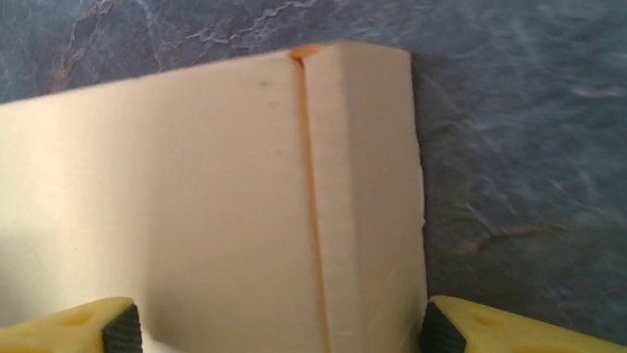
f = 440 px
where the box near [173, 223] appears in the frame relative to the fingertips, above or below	above
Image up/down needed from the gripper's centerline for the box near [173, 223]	up
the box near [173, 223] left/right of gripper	left
